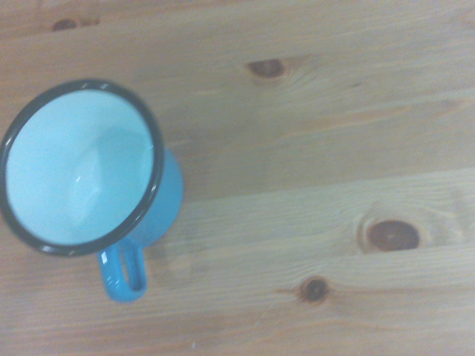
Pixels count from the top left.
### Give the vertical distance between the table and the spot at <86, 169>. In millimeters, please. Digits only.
29

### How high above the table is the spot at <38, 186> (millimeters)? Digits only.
56

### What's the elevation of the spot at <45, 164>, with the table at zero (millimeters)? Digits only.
53

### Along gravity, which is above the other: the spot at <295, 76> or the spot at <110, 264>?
spot at <110, 264>

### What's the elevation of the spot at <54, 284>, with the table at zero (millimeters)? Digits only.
0

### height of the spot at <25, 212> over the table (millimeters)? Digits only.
66

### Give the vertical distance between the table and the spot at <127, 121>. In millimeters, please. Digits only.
57

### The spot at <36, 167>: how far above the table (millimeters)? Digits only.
58

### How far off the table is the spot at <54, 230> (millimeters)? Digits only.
60

